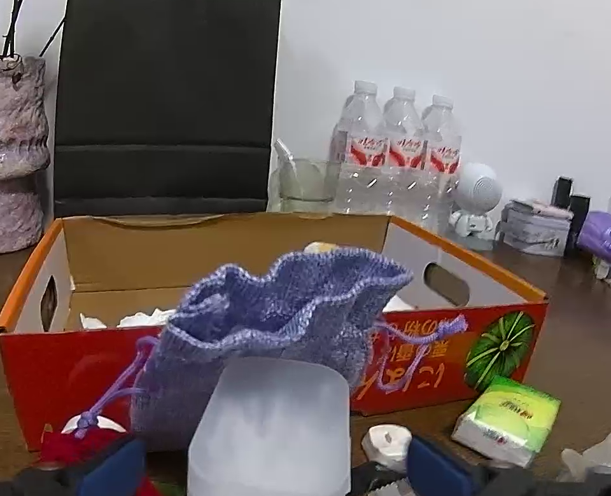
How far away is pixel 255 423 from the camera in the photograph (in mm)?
118

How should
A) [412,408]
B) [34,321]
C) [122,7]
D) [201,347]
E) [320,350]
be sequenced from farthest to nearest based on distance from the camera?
[122,7]
[412,408]
[34,321]
[320,350]
[201,347]

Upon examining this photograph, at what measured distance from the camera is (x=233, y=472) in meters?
0.109

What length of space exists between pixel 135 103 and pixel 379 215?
29.5 centimetres

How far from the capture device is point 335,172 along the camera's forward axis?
2.155 ft

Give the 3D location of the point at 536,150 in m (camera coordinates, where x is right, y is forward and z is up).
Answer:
(0.415, 0.777, 0.189)

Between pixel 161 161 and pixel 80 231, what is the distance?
0.163m

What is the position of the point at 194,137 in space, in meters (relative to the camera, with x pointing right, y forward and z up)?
(-0.124, 0.522, 0.128)

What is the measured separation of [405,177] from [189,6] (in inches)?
14.72

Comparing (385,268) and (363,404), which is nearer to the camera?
(385,268)

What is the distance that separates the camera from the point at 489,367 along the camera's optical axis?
286 mm

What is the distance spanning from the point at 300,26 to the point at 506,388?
1.807 ft

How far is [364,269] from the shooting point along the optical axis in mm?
148

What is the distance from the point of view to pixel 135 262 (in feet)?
1.337

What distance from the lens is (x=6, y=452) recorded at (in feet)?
0.635

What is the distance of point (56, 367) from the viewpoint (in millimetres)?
187

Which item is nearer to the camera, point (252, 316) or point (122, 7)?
point (252, 316)

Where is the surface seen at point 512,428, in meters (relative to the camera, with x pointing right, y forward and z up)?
(0.116, 0.230, -0.095)

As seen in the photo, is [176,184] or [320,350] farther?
[176,184]

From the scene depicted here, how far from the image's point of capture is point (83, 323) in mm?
336

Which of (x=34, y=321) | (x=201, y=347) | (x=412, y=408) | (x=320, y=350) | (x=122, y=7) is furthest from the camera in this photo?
(x=122, y=7)

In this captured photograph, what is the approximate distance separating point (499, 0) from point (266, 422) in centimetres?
80.8

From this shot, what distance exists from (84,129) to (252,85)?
0.641ft
